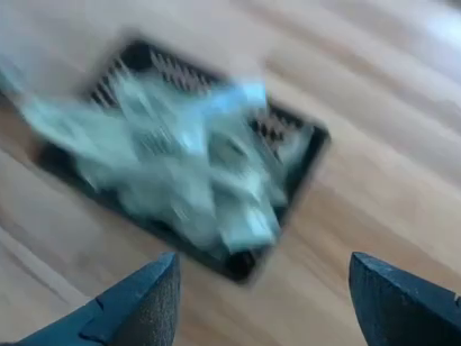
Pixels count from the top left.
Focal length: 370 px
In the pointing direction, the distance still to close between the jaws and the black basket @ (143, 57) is 180 millimeters.
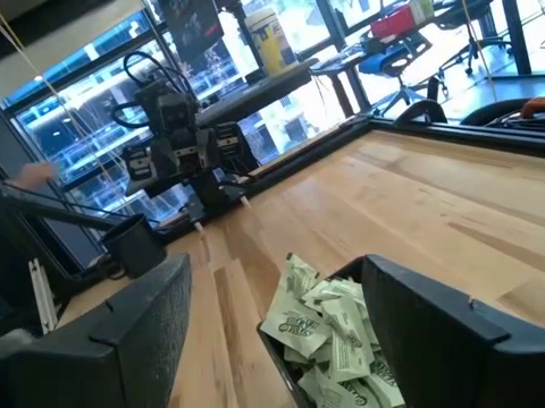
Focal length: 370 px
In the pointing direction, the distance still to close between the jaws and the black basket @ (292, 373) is 109 millimeters.
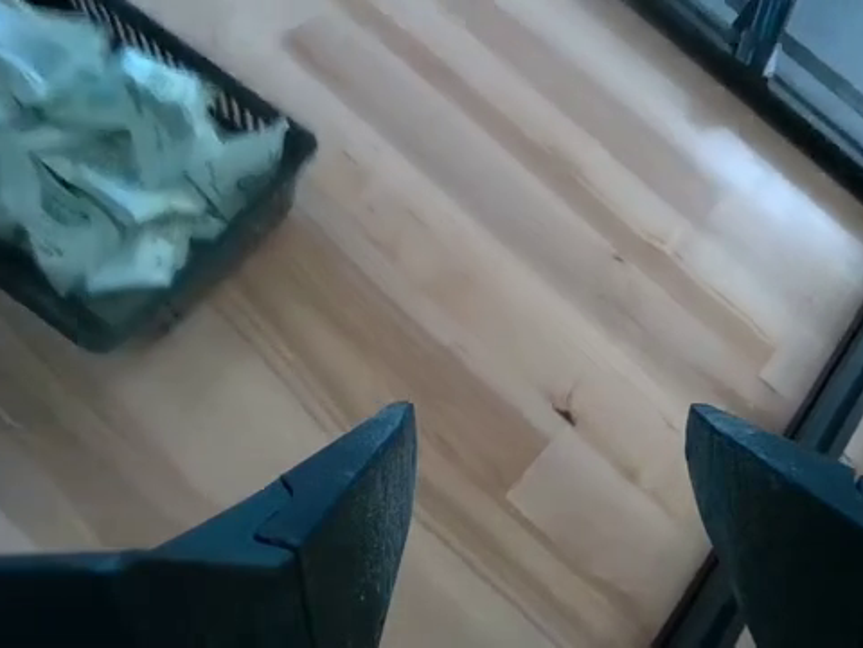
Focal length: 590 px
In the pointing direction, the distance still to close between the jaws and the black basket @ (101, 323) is 96 millimeters.
